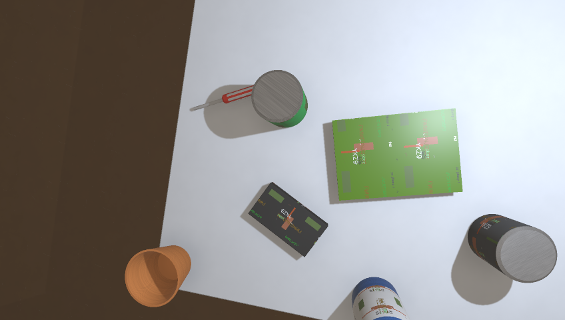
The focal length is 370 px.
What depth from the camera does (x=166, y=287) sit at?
62.8 centimetres

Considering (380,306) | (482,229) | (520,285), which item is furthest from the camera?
(520,285)

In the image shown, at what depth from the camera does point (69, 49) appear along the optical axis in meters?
1.43

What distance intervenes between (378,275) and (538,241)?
234 millimetres

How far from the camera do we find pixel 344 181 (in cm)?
58.8

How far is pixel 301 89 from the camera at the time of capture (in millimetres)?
514

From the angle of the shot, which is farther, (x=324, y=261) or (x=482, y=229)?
(x=324, y=261)

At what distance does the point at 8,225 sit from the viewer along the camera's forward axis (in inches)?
58.15

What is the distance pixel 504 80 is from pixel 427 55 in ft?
0.41

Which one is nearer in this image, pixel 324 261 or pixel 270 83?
pixel 270 83

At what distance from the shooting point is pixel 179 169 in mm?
651

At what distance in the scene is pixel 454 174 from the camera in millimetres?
566

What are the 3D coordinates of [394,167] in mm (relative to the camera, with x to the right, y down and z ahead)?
(176, 12, 578)

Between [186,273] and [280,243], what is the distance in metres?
0.17

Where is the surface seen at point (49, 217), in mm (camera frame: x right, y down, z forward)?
(-916, 227, 1453)

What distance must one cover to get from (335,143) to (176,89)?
953mm

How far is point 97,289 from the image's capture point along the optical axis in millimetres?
1430

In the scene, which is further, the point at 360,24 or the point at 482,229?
the point at 360,24

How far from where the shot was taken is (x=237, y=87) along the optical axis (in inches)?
25.03

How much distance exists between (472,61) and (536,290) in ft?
1.22

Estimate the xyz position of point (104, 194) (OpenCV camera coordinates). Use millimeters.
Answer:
(-683, 132, 1420)

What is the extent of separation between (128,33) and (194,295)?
1017 millimetres

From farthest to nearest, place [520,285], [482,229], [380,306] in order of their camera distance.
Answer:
[520,285] → [482,229] → [380,306]
